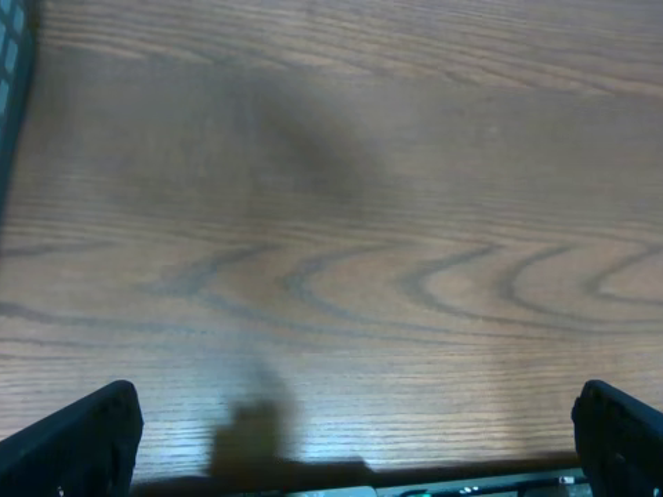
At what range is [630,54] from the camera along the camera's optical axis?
0.519m

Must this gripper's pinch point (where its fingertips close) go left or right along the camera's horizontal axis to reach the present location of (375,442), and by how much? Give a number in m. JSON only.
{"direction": "right", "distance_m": 0.035}

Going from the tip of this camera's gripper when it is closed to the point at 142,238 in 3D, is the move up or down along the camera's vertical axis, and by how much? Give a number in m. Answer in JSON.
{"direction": "up", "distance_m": 0.043}

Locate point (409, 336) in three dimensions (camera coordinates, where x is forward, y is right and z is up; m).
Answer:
(0.412, 0.072, -0.081)

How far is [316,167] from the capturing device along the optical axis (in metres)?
0.431

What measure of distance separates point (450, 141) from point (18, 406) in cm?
44.6

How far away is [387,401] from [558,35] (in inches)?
17.93

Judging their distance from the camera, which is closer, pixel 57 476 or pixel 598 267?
pixel 57 476

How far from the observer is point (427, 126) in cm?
45.8

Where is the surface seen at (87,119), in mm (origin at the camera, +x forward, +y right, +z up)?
(408, -217, 115)

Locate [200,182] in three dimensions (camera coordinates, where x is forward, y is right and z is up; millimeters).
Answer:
(411, -118, 59)

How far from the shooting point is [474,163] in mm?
458

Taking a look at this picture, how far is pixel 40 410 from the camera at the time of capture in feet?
1.171

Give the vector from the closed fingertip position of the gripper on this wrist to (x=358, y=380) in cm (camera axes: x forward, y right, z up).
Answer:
(30.2, 2.1, -8.3)

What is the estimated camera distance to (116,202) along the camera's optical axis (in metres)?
0.397

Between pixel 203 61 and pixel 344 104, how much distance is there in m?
0.141

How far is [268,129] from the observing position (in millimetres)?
431

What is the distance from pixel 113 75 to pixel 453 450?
46.1 cm

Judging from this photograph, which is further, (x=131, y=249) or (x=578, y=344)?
(x=578, y=344)

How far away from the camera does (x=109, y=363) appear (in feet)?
1.217

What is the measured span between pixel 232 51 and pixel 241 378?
12.18 inches

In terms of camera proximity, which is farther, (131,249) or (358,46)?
(358,46)

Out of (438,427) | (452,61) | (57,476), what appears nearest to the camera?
(57,476)

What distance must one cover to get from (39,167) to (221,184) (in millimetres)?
152

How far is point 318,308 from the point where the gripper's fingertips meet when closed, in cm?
31.1

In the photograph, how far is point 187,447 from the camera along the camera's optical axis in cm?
36.7

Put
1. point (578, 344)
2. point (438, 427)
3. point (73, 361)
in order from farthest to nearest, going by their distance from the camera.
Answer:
point (578, 344), point (438, 427), point (73, 361)
